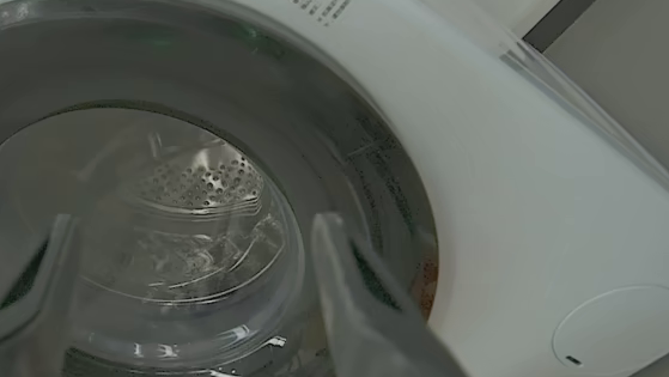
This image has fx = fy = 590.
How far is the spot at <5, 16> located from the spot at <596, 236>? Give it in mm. 475 mm
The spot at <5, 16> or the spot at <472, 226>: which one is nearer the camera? The spot at <5, 16>
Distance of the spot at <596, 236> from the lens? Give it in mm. 531 mm
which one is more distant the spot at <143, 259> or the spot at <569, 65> The spot at <569, 65>
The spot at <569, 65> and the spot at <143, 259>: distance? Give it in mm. 743 mm
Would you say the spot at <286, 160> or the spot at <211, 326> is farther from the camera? The spot at <211, 326>
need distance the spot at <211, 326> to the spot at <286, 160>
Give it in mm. 262 mm
